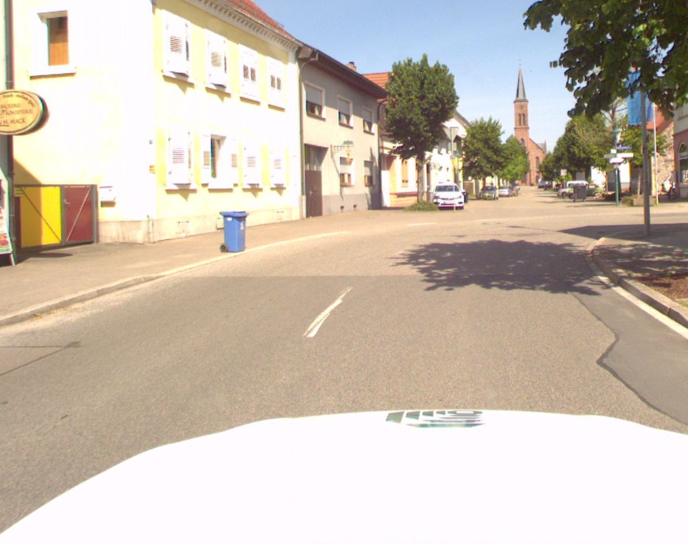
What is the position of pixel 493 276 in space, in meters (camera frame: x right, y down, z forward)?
(2.50, 0.07, 9.60)

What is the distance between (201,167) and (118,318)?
11.2 meters

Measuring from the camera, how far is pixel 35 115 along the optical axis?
11120 mm

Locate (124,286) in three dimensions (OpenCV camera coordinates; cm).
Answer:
(-330, 15, 988)

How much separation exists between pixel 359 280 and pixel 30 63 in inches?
487

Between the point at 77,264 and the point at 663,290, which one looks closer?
the point at 663,290

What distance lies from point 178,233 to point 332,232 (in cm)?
446

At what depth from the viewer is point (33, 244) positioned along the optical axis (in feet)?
47.9

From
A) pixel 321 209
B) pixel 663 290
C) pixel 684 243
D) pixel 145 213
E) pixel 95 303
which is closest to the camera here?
pixel 663 290

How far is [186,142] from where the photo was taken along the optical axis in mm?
17270

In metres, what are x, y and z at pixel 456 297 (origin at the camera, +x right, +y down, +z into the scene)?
(1.56, 0.33, 8.00)

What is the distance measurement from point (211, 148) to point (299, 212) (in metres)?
6.60

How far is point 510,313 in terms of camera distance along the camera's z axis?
6.80 meters

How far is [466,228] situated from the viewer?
1870cm

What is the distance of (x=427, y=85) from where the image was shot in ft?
95.8

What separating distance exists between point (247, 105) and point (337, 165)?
8.59m

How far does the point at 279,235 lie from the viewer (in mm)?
17696

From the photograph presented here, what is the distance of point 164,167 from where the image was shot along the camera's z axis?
16.8 metres

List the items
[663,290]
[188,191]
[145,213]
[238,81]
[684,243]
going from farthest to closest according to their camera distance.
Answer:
[238,81] → [188,191] → [145,213] → [684,243] → [663,290]

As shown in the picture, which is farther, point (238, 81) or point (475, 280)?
point (238, 81)

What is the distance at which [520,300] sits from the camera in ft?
24.9

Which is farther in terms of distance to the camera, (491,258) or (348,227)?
(348,227)

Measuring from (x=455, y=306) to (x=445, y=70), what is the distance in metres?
25.2
